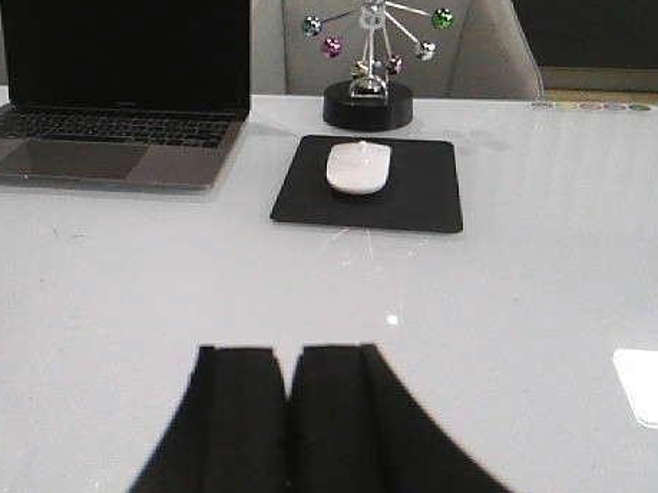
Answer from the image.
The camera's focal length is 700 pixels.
Input: Is the spot at pixel x=472, y=169 more distant from the camera than 0.37 meters? True or false?
Output: True.
Input: What's the 3D distance the spot at pixel x=53, y=201 to the spot at pixel x=657, y=132, in metres?
Output: 0.644
Input: What's the camera's distance to the spot at pixel x=353, y=389, in metres?
Output: 0.106
Input: For this photo, is the spot at pixel x=222, y=149 or the spot at pixel x=499, y=91 closer to the camera?
Output: spot at pixel x=222, y=149
Input: If you stretched a string from the spot at pixel x=353, y=389 straight to the spot at pixel x=472, y=169, how long would it be, in metres?
Output: 0.626
Input: The spot at pixel x=53, y=201 — depth, in metres?
Output: 0.630
Input: Estimate, in the real 3D scene, the distance from the spot at pixel x=499, y=91 to the spot at pixel x=222, y=149. Report lengths in metres.
Output: 0.429
